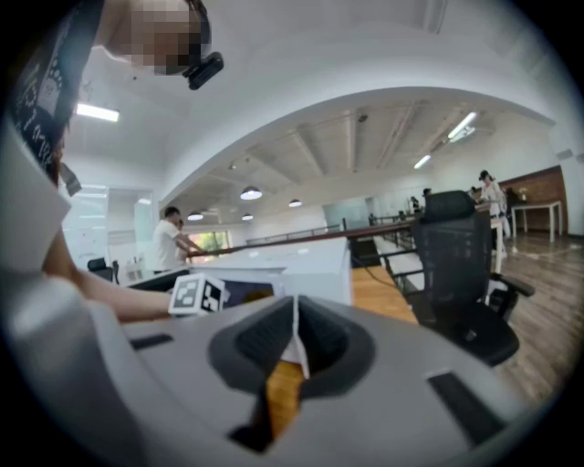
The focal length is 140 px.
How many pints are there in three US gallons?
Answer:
Three US gallons is 24 US pints.
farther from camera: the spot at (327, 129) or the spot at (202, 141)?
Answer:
The spot at (327, 129) lies farther out.
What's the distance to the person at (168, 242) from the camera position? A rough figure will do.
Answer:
I'd estimate 4 ft.
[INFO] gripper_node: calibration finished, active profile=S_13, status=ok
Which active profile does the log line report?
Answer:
S_13
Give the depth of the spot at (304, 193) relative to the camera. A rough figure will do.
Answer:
Around 17 ft.
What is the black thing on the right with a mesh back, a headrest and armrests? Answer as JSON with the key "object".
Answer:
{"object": "office chair"}
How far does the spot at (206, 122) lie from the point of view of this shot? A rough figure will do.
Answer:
The depth is 5 ft.
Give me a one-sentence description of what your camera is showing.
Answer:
A fisheye view past a pair of dark gripper fingers shows a bright, white-walled room with desks, an office chair and several people, one of them leaning in close on the left.
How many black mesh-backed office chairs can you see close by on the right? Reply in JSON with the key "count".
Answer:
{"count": 1}
